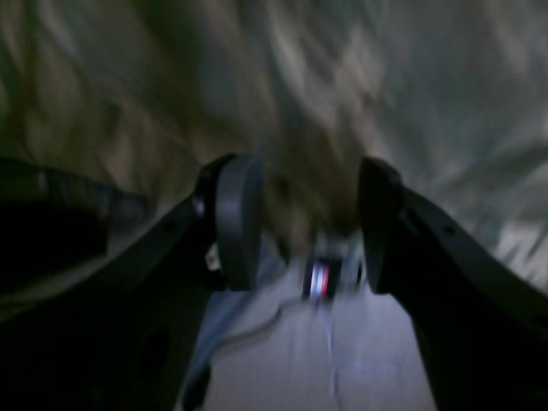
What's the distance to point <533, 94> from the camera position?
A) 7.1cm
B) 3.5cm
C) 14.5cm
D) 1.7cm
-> C)
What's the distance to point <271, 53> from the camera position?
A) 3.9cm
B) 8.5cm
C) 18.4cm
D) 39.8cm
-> C)
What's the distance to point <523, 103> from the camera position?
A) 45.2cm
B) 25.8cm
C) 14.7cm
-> C)
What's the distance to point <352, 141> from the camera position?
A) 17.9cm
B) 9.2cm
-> A)
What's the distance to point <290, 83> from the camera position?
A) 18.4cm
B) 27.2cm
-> A)
